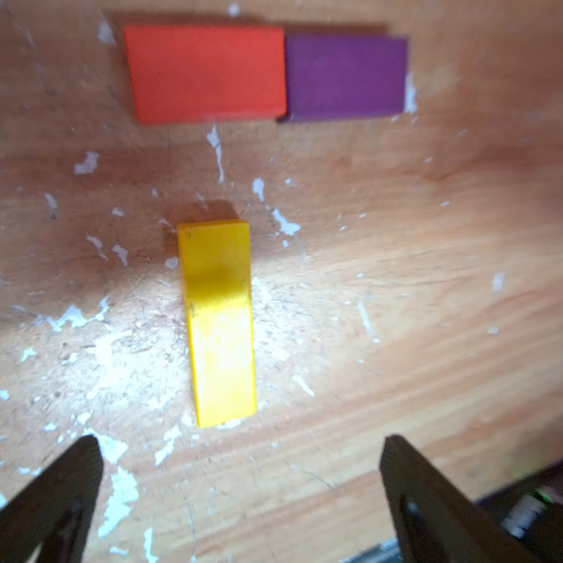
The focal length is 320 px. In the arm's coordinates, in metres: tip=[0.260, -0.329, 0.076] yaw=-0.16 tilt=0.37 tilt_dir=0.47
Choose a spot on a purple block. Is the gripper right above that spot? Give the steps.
Purple block: at (347, 78)
Spot straight below the gripper: (203, 362)
Offset right in the picture ~ 0.066 m
Offset up in the picture ~ 0.114 m
Picture right, in the arm's axes = (cos(yaw), sin(yaw)) = (cos(-0.16), sin(-0.16)) = (0.987, -0.159)
Picture up, in the arm's axes = (-sin(yaw), cos(yaw)) = (0.159, 0.987)
Move = offset right * picture right + offset up * picture up = 0.066 * (0.987, -0.159) + 0.114 * (0.159, 0.987) = (0.083, 0.102) m
New position = tip + move = (0.260, -0.329) + (0.083, 0.102) = (0.343, -0.227) m
Distance to move = sqrt(0.083**2 + 0.102**2) = 0.132 m
Lined up (within 0.02 m)? 0.132 >= 0.02, so no
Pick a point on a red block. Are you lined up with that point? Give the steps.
Red block: at (204, 73)
Spot straight below the gripper: (203, 362)
Offset right in the picture ~ 0.005 m
Offset up in the picture ~ 0.110 m
Picture right, in the arm's axes = (cos(yaw), sin(yaw)) = (cos(-0.16), sin(-0.16)) = (0.987, -0.159)
Picture up, in the arm's axes = (-sin(yaw), cos(yaw)) = (0.159, 0.987)
Move = offset right * picture right + offset up * picture up = 0.005 * (0.987, -0.159) + 0.110 * (0.159, 0.987) = (0.022, 0.108) m
New position = tip + move = (0.260, -0.329) + (0.022, 0.108) = (0.282, -0.221) m
Distance to move = sqrt(0.022**2 + 0.108**2) = 0.110 m
Lined up (within 0.02 m)? 0.110 >= 0.02, so no
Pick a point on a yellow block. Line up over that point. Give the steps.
Yellow block: at (218, 322)
Spot straight below the gripper: (203, 362)
Offset right in the picture ~ 0.007 m
Offset up in the picture ~ 0.017 m
Picture right, in the arm's axes = (cos(yaw), sin(yaw)) = (cos(-0.16), sin(-0.16)) = (0.987, -0.159)
Picture up, in the arm's axes = (-sin(yaw), cos(yaw)) = (0.159, 0.987)
Move = offset right * picture right + offset up * picture up = 0.007 * (0.987, -0.159) + 0.017 * (0.159, 0.987) = (0.010, 0.016) m
New position = tip + move = (0.260, -0.329) + (0.010, 0.016) = (0.270, -0.313) m
Distance to move = sqrt(0.010**2 + 0.016**2) = 0.019 m
Lined up before moving (within 0.02 m)? 0.019 < 0.02, so yes
